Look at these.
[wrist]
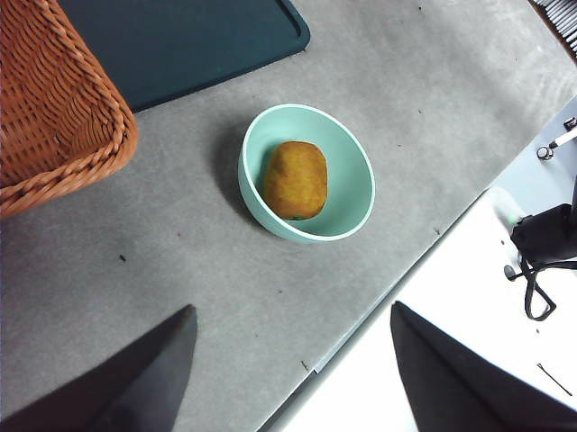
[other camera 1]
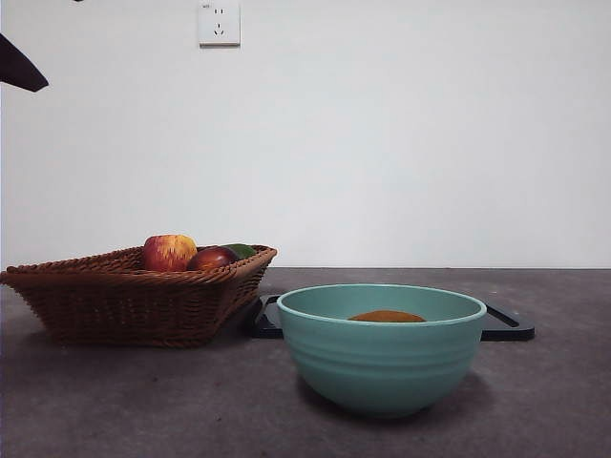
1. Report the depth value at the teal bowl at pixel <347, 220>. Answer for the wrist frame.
0.347 meters
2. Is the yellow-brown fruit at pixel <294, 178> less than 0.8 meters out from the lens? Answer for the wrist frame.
Yep
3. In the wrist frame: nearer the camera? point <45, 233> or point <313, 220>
Point <45, 233>
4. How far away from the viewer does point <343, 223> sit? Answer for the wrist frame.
0.347 meters
